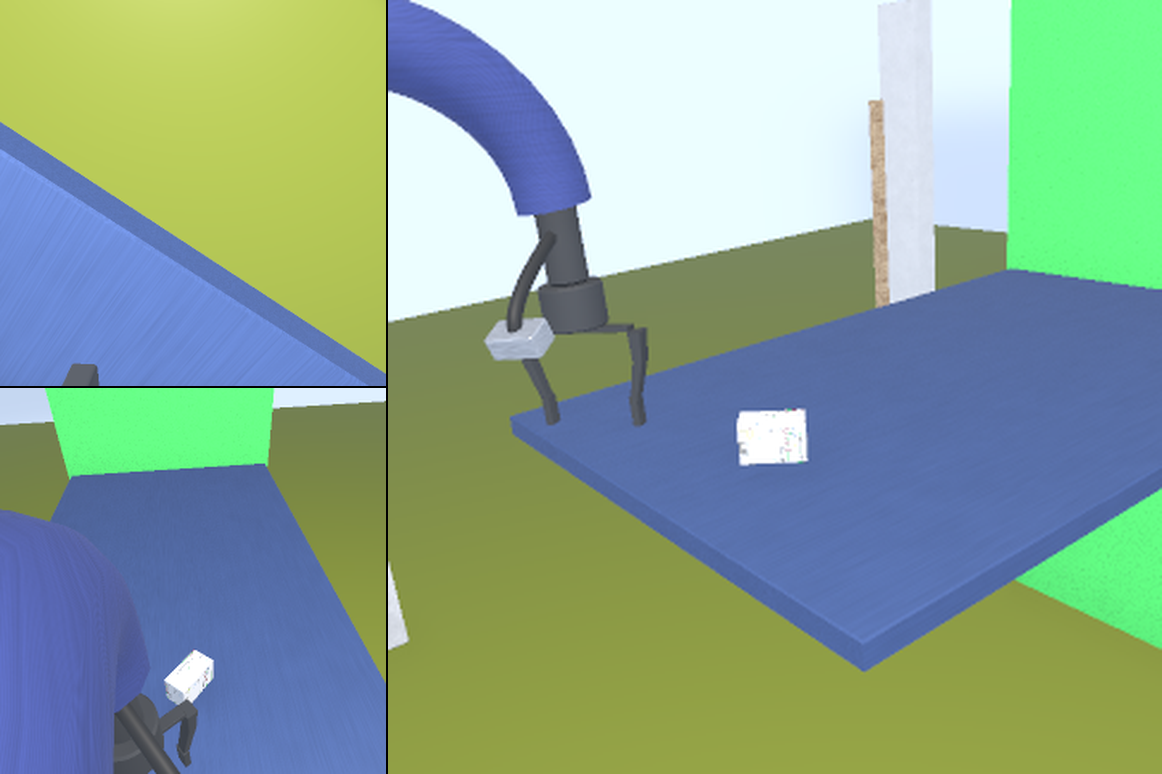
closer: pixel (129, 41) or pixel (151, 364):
Pixel (151, 364)
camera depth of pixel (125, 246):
9 in
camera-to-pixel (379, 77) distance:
35 in
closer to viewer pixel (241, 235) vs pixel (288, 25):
Pixel (288, 25)
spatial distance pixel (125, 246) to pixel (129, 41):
31 in
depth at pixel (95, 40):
36 in
